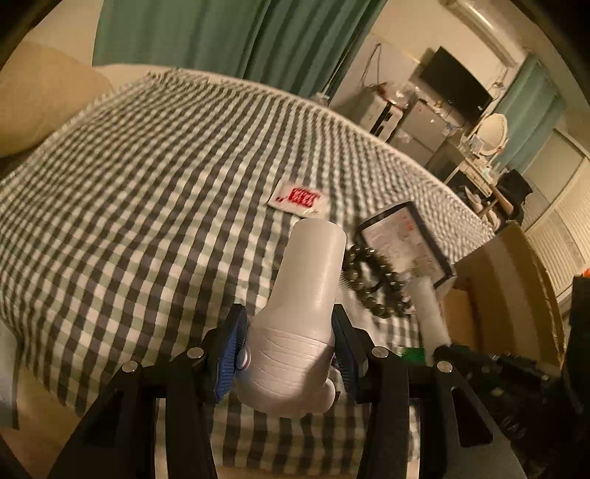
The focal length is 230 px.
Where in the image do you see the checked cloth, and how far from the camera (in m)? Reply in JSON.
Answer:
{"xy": [148, 184], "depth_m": 0.201}

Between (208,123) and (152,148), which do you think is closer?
(152,148)

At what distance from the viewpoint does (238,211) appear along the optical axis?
8.70 inches

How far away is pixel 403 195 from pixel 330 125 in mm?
204

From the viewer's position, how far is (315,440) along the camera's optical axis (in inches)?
4.95

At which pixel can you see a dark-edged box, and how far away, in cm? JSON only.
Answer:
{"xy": [404, 243], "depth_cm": 24.5}

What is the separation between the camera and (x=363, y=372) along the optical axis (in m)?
0.069

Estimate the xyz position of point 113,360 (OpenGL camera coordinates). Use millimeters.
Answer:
(-120, -75, -111)

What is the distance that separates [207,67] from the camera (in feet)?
3.640

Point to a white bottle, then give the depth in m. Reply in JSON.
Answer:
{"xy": [302, 317], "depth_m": 0.093}

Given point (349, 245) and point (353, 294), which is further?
point (349, 245)

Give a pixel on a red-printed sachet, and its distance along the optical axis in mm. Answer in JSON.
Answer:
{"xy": [297, 201], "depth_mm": 252}

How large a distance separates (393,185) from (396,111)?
1401 millimetres

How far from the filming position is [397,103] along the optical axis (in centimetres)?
125.8

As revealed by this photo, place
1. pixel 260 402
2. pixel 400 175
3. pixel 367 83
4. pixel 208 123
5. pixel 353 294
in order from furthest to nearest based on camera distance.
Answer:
pixel 367 83 > pixel 400 175 > pixel 208 123 > pixel 353 294 > pixel 260 402

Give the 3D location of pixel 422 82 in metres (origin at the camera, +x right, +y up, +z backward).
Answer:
(1.166, 1.456, -1.263)

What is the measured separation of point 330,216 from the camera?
26.5 cm

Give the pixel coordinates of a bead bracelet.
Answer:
(376, 284)

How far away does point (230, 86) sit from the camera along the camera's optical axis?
38.6cm

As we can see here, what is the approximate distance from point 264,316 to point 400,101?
1.852 meters

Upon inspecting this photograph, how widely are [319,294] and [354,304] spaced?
127mm

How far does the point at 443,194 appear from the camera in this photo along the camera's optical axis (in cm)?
46.1
